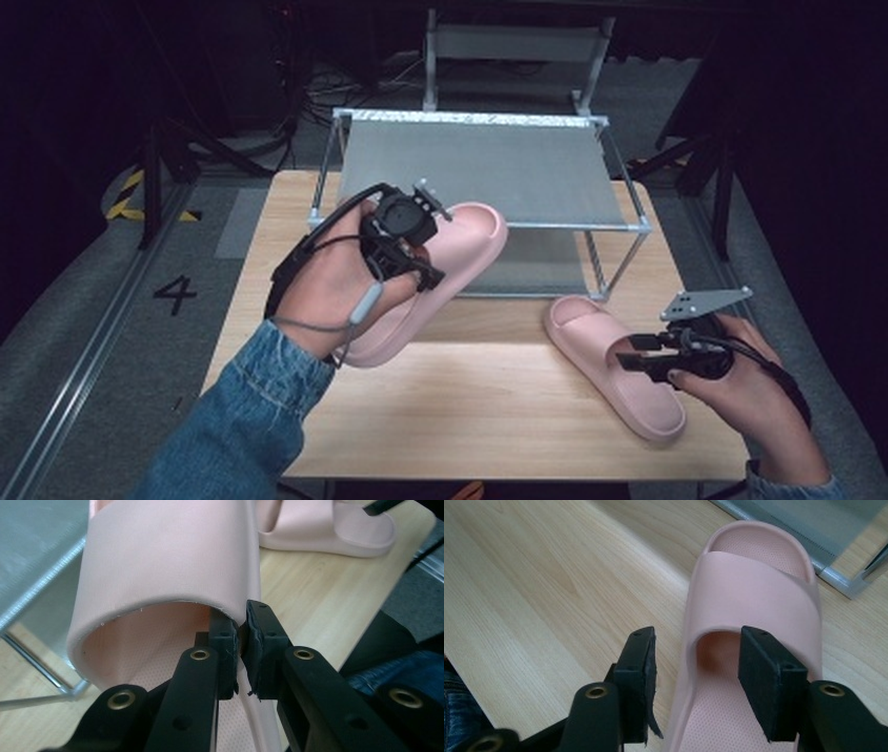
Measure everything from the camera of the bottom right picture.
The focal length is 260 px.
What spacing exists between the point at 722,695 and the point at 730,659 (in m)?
0.03

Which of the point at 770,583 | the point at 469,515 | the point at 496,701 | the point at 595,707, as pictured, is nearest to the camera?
the point at 595,707

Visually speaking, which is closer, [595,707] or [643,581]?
[595,707]

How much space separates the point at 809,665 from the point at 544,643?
20.8 cm

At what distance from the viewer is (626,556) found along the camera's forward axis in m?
0.26

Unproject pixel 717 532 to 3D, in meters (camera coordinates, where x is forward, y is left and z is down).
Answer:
(0.210, -0.042, -0.076)

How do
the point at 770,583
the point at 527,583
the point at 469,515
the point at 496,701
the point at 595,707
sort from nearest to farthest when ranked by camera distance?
the point at 595,707, the point at 770,583, the point at 496,701, the point at 527,583, the point at 469,515

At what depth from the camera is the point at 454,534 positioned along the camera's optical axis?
0.946 feet

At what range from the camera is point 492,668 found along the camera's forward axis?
0.23 m

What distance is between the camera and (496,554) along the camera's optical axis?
0.897 ft

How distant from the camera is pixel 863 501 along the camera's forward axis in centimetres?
25.3

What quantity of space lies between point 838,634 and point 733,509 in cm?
15.3

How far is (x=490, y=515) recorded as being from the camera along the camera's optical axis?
29.3 centimetres

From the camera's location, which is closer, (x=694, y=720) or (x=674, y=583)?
(x=694, y=720)

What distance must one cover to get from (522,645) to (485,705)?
56 mm

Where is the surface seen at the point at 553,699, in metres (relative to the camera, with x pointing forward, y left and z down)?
(0.214, 0.092, 0.060)

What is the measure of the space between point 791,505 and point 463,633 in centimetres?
34.0

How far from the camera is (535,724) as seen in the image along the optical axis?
20.8 cm

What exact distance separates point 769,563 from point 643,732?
183 millimetres

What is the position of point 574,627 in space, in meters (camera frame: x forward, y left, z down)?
(0.235, 0.082, 0.001)

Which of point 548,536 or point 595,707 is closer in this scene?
point 595,707

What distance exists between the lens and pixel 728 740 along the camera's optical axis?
16.3cm

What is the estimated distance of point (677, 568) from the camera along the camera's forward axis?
0.25 m
